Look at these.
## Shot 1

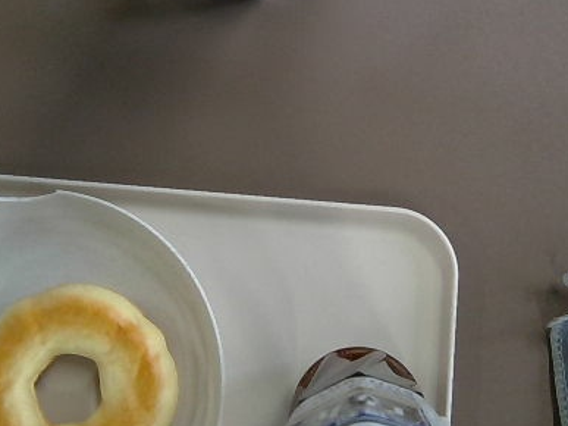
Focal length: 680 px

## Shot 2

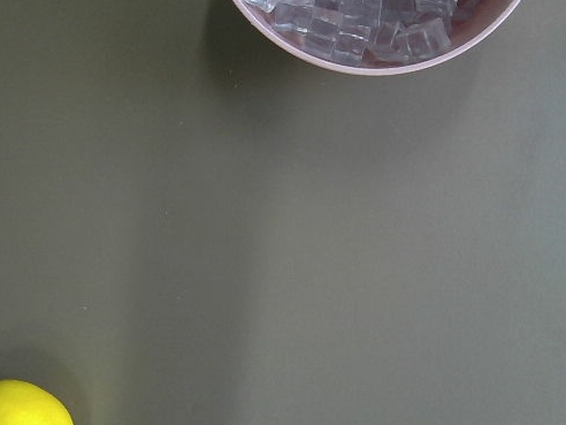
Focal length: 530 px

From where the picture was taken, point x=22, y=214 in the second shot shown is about 412 mm away.
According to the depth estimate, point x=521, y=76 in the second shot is 383 mm from the camera.
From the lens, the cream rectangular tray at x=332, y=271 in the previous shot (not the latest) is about 367 mm away.
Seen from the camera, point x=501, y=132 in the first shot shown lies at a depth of 370 mm.
